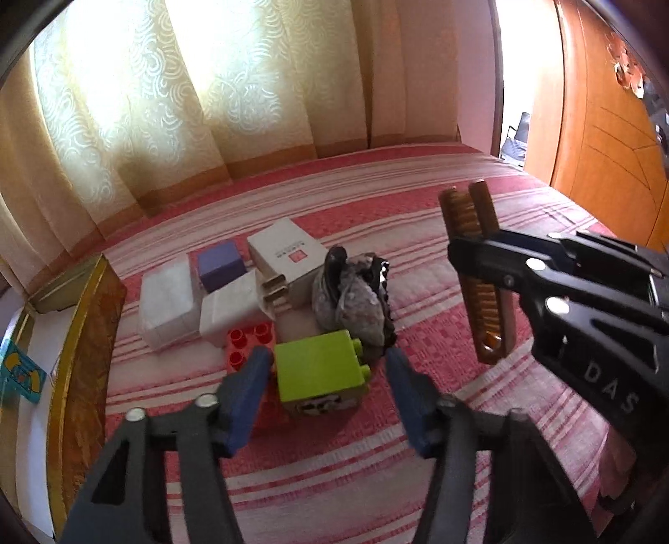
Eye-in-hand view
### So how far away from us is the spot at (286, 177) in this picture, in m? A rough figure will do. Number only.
0.36

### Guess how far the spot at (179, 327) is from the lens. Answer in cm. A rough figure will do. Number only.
16

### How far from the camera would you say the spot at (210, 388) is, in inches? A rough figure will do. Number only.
5

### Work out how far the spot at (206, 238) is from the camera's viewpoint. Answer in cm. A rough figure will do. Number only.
26

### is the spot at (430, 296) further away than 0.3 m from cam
No.

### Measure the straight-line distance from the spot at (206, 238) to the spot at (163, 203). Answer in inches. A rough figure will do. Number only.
7

